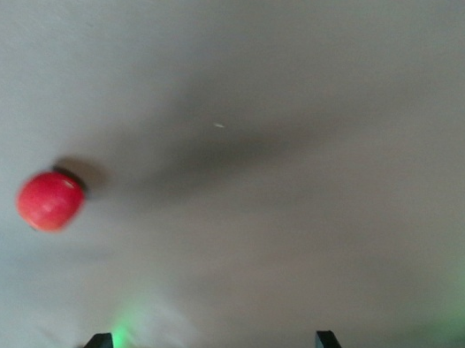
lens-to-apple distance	41.1 cm
